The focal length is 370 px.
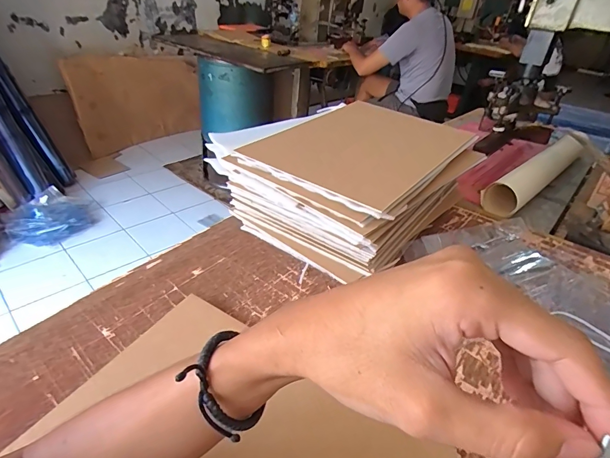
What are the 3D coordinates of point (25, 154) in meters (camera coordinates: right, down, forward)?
(-1.480, -0.394, 1.961)

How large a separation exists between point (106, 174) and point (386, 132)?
230.1 centimetres

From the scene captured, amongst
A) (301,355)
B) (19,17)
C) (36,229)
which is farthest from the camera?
(19,17)

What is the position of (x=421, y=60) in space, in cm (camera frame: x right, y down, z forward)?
(61.2, -88.7, 195.5)

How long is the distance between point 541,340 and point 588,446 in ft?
0.13

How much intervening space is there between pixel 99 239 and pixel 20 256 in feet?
1.08

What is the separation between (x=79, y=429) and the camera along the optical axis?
0.24 meters

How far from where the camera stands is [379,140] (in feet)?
2.25

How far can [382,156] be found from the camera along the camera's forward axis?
0.69 metres

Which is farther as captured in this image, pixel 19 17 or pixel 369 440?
pixel 19 17

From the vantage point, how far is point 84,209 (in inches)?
80.29

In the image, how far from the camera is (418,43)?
1907mm

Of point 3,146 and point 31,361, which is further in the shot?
point 3,146

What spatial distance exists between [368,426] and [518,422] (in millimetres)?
253

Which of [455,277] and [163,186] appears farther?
[163,186]

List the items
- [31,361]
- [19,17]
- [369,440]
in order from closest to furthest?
[369,440]
[31,361]
[19,17]

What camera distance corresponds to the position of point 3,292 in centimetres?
163.2

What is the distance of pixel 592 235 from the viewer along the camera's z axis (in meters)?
0.66

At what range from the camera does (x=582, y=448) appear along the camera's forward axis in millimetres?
128

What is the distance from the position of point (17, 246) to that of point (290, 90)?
165.2cm

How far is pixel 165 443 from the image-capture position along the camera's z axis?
22.4 cm

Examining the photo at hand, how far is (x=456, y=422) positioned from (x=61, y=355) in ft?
1.44

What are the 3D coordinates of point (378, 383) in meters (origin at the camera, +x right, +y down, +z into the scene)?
(0.029, 0.060, 0.145)
